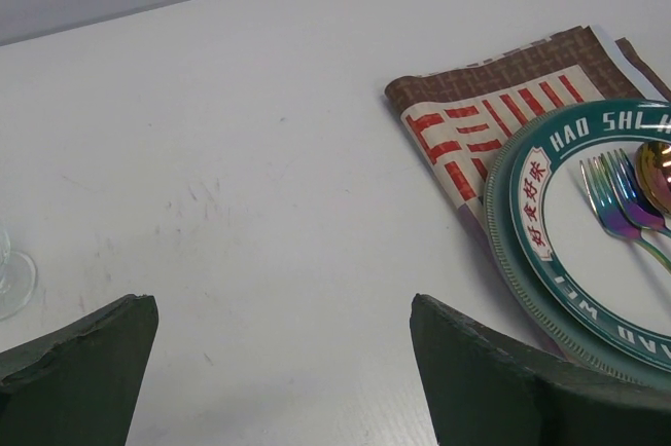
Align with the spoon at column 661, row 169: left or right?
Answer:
Right
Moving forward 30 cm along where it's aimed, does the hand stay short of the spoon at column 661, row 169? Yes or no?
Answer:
No
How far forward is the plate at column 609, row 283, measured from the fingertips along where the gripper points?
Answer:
8.1 cm
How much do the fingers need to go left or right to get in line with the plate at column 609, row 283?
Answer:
Right 20.5 cm
